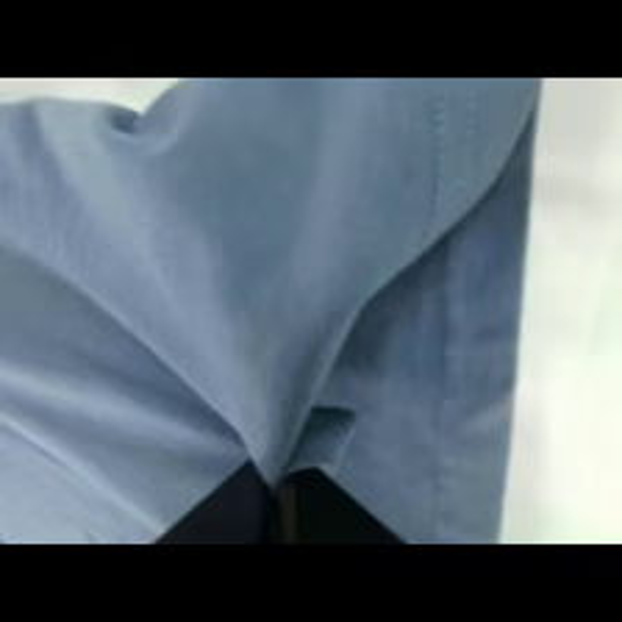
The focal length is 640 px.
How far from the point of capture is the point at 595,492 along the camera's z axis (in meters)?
0.183

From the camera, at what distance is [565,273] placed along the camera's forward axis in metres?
0.164

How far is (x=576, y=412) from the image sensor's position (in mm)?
176

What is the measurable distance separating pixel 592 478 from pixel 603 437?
1.5cm

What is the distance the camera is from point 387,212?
0.582 ft

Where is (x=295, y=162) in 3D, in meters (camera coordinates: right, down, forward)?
(0.008, -0.054, 0.186)

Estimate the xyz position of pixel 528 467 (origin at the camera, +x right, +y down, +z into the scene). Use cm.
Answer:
(8.0, 3.8, 19.6)

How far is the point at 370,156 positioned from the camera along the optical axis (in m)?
0.173

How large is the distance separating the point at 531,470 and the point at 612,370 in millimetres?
46

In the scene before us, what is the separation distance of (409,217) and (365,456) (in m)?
0.082

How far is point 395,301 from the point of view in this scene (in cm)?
18.9

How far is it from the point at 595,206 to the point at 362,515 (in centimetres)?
9.1

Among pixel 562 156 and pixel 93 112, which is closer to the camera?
pixel 562 156

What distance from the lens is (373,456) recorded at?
0.695ft

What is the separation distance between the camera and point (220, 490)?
0.160 metres

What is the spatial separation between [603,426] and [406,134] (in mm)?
94

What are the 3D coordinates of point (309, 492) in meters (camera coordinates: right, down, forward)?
(0.010, 0.037, 0.159)

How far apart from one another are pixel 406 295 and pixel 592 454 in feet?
0.222

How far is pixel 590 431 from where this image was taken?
0.575 feet
